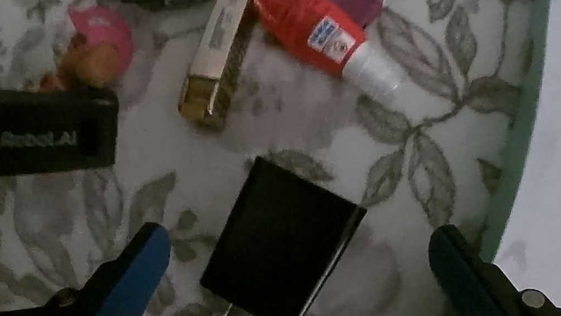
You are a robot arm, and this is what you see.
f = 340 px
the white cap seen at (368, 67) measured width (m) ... 0.023
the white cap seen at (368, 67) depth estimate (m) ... 0.137
